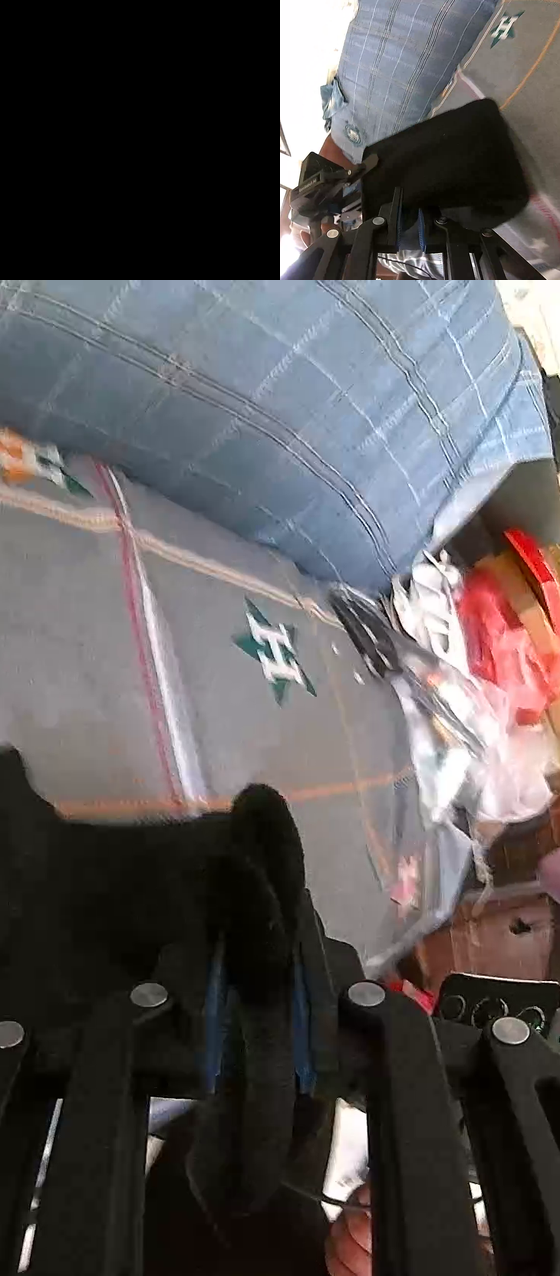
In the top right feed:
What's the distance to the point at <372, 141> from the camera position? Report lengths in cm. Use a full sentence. The point at <372, 141> has a depth from the camera of 75.0 centimeters.
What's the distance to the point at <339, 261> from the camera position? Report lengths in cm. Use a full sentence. The point at <339, 261> has a depth from the camera of 4.6 centimeters.
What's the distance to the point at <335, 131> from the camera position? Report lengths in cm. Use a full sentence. The point at <335, 131> has a depth from the camera of 82.4 centimeters.
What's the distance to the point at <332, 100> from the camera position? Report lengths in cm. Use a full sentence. The point at <332, 100> has a depth from the camera of 68.9 centimeters.
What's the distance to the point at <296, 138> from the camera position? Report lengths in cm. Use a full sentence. The point at <296, 138> has a depth from the camera of 122.6 centimeters.
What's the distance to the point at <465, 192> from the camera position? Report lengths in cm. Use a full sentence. The point at <465, 192> has a depth from the camera of 11.1 centimeters.
